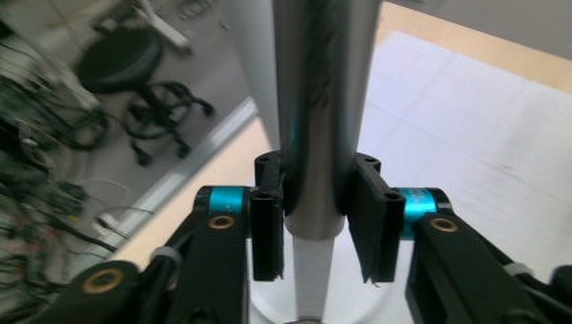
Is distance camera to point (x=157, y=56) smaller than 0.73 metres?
No
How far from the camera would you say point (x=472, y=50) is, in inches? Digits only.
21.8
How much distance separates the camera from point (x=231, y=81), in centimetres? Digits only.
151.9
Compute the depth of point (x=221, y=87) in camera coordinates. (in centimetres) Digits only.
150.9
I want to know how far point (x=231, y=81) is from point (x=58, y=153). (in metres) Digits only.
0.900
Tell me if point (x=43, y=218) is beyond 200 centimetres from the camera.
No
